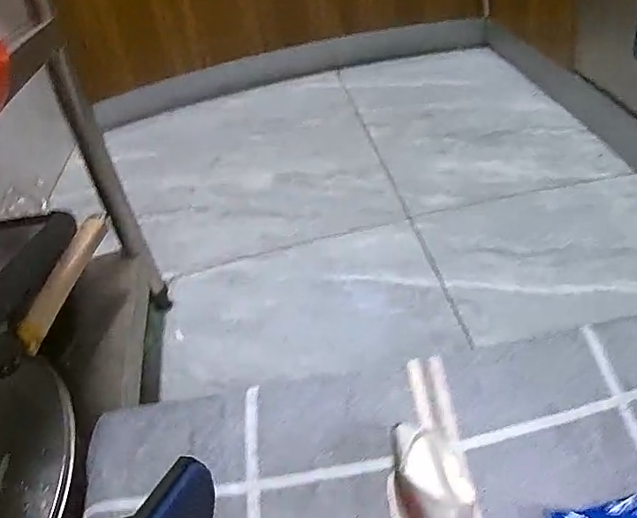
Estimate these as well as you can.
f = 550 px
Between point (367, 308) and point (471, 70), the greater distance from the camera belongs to point (471, 70).
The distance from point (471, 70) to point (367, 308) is 886 millimeters.
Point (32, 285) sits 546 millimeters from the camera.
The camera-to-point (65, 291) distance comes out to 568 millimeters.
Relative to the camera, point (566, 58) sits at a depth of 1028 millimeters.
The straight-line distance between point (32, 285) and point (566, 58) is 1070 millimeters.
